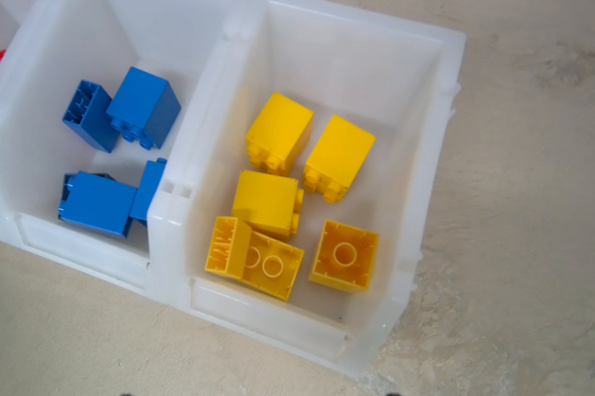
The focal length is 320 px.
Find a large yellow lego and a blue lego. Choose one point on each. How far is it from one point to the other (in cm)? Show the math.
Large yellow lego: pixel (269, 197), depth ≈ 20.7 cm
Blue lego: pixel (84, 117), depth ≈ 21.8 cm
Gap across the image ≈ 13.4 cm
Depth gap = 21.8 - 20.7 = 1.1 cm
Straight-line distance = √(gap across the image² + depth gap²) = √(13.4² + 1.1²) = 13.4 cm
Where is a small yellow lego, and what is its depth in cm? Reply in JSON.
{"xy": [343, 263], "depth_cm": 19.4}
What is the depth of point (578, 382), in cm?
20.2
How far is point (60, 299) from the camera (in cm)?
23.9
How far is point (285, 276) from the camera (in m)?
0.208
